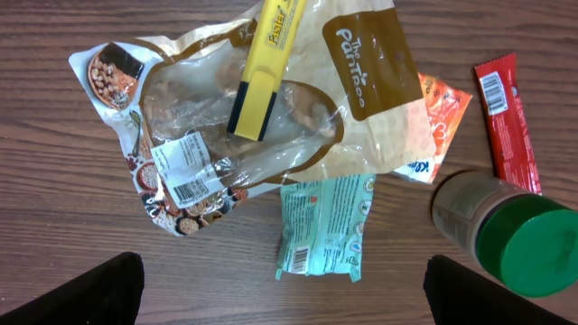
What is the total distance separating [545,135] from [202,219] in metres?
0.304

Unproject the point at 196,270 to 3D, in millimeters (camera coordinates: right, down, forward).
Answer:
(-82, 99, 265)

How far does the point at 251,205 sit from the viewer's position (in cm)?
25.3

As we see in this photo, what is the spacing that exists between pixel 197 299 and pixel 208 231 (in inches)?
2.82

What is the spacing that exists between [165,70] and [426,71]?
0.199 meters

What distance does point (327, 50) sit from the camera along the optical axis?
19.6 cm

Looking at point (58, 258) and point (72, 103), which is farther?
point (58, 258)

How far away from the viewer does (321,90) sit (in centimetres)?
19.9

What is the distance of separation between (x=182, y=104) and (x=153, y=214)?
8.8cm

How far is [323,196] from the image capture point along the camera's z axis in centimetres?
22.6

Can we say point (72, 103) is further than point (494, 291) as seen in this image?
Yes

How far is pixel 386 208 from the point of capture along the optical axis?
0.264 m

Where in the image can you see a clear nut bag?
[226, 154]

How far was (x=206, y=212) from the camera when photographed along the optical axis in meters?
0.220

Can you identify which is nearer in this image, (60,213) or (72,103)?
(72,103)

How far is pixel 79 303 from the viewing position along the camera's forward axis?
6.7 cm

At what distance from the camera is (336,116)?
0.663 ft

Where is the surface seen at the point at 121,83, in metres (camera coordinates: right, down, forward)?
(-0.109, -0.052, 0.193)
